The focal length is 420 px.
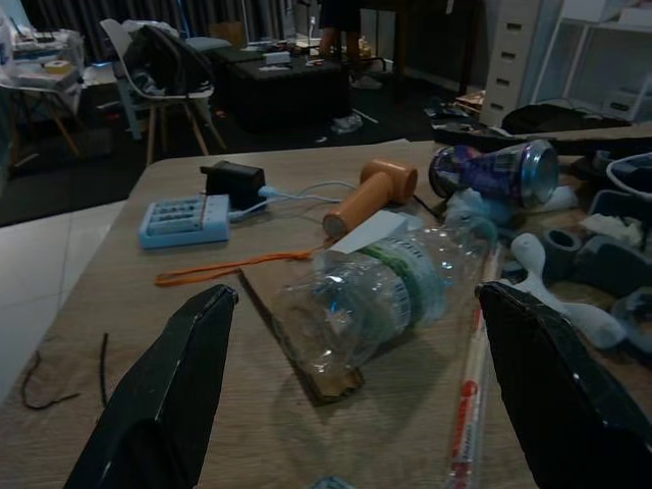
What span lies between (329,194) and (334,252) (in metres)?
0.15

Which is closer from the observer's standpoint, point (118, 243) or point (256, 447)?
point (256, 447)

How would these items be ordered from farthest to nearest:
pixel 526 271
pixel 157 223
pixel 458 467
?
1. pixel 157 223
2. pixel 526 271
3. pixel 458 467

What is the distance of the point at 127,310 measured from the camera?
0.32m

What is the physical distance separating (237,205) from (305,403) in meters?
0.24

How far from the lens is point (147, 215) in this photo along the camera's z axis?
40.3cm

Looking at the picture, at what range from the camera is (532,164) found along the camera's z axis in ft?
1.13

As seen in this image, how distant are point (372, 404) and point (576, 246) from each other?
199 millimetres

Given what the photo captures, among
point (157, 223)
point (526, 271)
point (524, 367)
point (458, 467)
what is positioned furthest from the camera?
point (157, 223)

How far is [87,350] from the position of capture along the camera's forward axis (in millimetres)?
285

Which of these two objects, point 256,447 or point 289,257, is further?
point 289,257

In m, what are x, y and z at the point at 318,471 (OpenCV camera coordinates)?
(-0.006, 0.117, 0.211)

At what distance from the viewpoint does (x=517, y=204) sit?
1.183ft

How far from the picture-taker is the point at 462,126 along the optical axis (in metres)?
0.57

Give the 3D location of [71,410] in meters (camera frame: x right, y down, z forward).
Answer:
(-0.155, 0.101, 0.247)

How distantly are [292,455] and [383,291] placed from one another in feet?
0.33

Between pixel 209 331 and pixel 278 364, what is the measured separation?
0.19 m

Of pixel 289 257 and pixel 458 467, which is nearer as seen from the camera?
pixel 458 467

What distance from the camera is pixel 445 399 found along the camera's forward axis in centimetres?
24.2

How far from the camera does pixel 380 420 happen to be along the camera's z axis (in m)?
0.23

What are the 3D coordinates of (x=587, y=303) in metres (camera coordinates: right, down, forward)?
(0.188, 0.046, 0.303)

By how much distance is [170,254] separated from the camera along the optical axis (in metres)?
0.38
